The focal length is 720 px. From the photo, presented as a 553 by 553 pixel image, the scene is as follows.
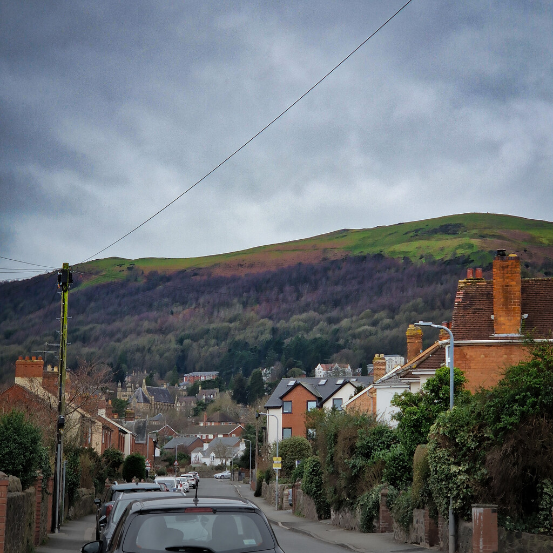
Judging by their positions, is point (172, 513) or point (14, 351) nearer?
point (172, 513)

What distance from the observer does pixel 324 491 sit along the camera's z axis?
35.7m

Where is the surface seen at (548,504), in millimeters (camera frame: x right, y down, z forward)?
(5886, 4929, 15602)

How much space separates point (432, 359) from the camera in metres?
32.5

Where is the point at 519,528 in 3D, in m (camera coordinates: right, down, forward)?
(5.41, 5.62, 16.06)

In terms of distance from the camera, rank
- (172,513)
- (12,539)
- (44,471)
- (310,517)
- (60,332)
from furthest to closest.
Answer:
1. (310,517)
2. (60,332)
3. (44,471)
4. (12,539)
5. (172,513)

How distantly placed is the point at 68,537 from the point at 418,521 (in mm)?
11708

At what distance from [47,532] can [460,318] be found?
16.5 metres

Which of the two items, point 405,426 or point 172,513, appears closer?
point 172,513

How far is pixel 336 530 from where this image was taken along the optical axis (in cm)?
3017

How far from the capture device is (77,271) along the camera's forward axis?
3300 cm

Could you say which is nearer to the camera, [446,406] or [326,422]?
[446,406]

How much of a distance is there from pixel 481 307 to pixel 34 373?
3325 cm

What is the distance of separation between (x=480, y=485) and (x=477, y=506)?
151cm

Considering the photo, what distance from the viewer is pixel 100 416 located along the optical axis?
64.2 metres

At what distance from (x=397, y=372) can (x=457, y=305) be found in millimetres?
13613

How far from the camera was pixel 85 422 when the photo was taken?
47.9 metres

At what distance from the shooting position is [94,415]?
171ft

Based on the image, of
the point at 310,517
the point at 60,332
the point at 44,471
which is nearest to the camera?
the point at 44,471

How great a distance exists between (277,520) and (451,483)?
67.4 feet

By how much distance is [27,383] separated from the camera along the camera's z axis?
160 feet

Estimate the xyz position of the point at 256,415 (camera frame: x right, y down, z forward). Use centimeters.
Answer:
(-203, 1431, 7431)

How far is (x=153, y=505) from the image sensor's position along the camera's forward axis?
6.76 m
